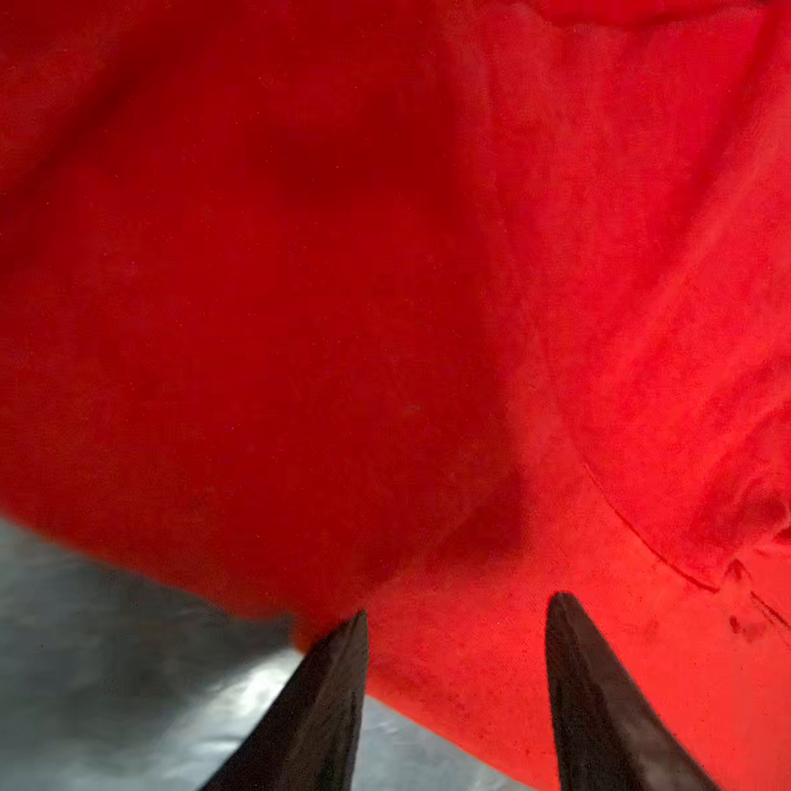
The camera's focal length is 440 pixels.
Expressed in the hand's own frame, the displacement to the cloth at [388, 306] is 1.3 cm to the left, 6.0 cm up and 2.4 cm forward.
